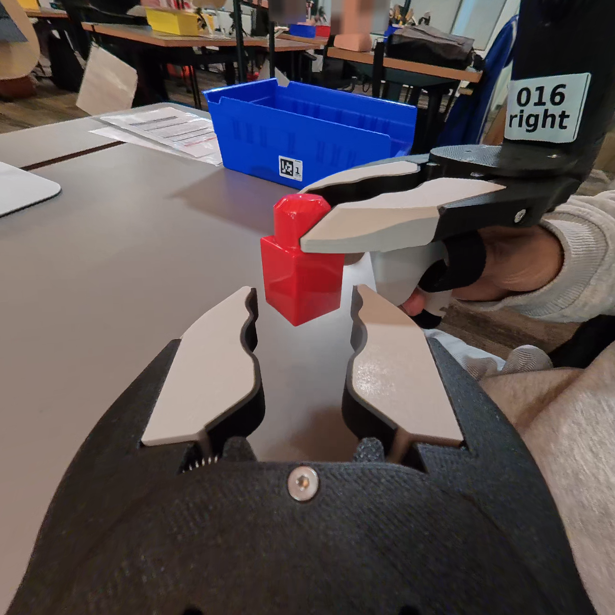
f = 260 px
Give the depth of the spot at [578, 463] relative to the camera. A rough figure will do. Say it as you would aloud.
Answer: Fifteen centimetres
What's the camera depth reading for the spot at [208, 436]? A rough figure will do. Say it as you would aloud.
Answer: Six centimetres
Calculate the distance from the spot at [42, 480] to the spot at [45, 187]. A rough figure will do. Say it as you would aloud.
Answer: Thirty-eight centimetres
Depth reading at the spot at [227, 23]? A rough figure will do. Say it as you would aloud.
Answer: Two hundred twenty-three centimetres
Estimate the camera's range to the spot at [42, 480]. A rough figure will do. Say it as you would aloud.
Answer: Fifteen centimetres
